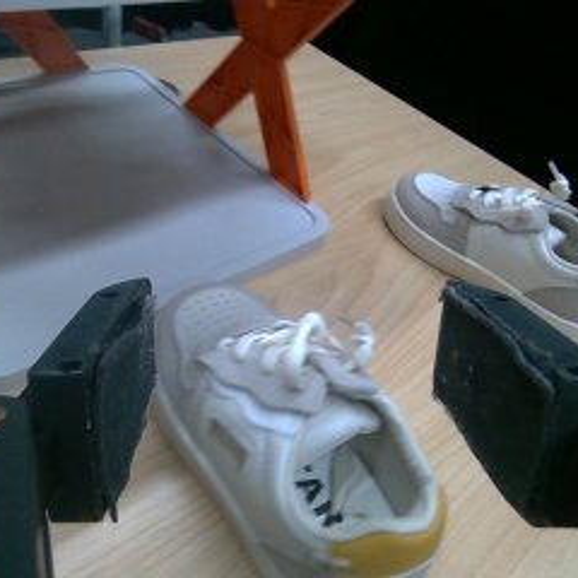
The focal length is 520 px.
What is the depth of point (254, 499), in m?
0.18
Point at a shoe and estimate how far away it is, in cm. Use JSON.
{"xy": [282, 425], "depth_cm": 18.0}
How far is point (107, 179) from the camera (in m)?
0.34
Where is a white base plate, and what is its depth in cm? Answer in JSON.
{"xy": [78, 191], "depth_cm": 32.9}
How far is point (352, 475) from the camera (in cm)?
21.2
